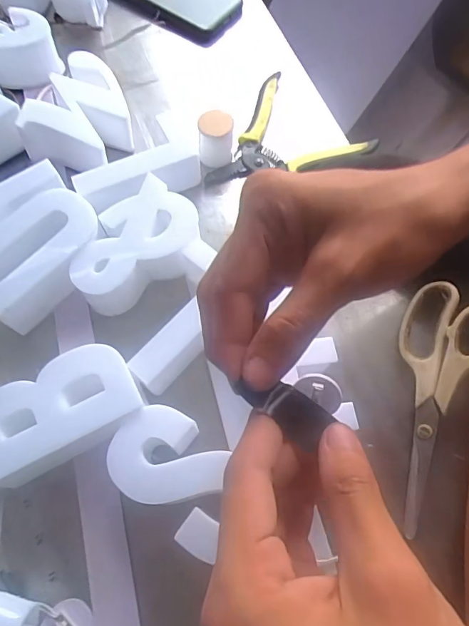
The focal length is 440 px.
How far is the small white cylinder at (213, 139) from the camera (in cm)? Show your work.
Edge pixels: (215, 110), (215, 168)
Real size ≈ 5.5 cm
Apparent size = 168 - 110 = 58 px
Depth = focal length * real size / apparent size = 440 * 5.5 / 58 = 41.7 cm
